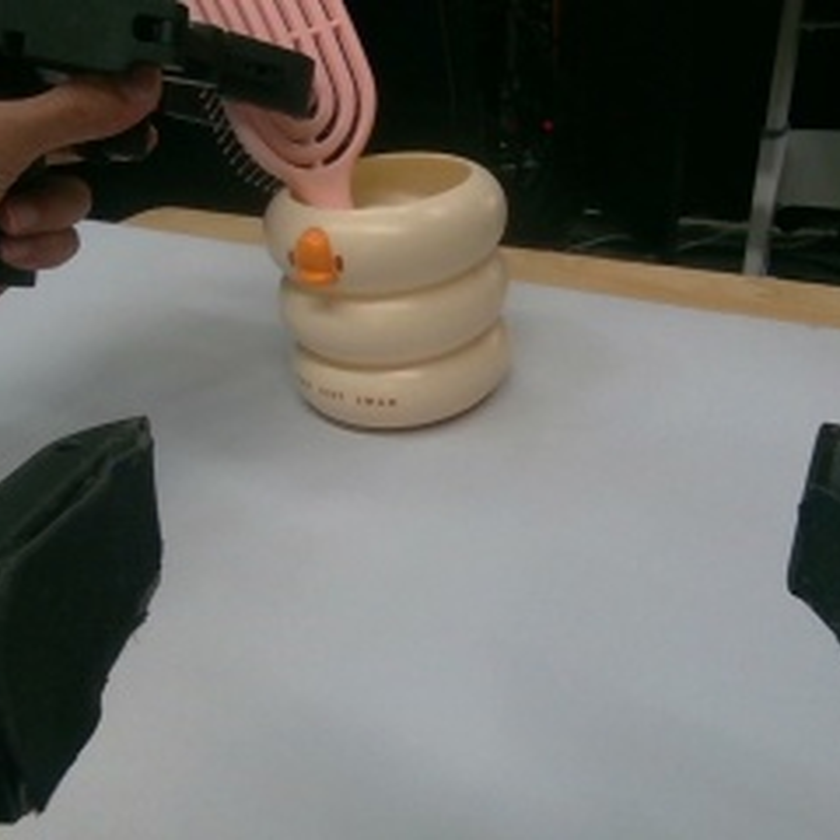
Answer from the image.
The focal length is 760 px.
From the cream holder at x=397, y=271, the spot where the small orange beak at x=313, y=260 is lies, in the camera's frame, 32 millimetres to the left, 4 millimetres up and 1 millimetre back.
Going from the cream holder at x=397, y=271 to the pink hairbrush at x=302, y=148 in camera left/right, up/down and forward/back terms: 38 millimetres to the left, 53 millimetres up and 16 millimetres forward.
